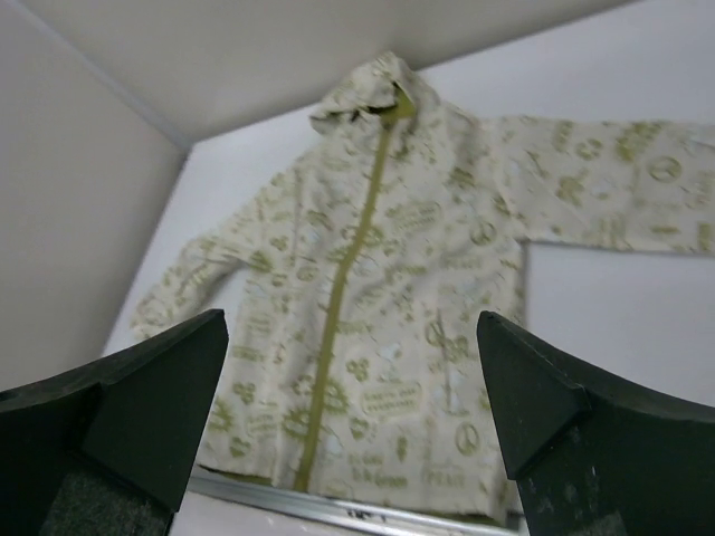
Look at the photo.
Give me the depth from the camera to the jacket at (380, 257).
61.2 cm
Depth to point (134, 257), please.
97.5 cm
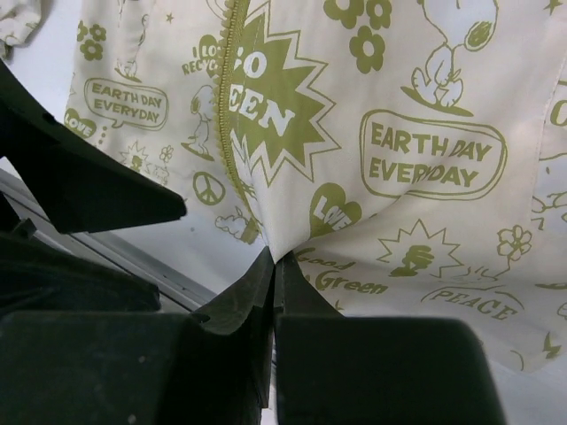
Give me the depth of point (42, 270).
12.5 cm
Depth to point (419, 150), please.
17.3 cm
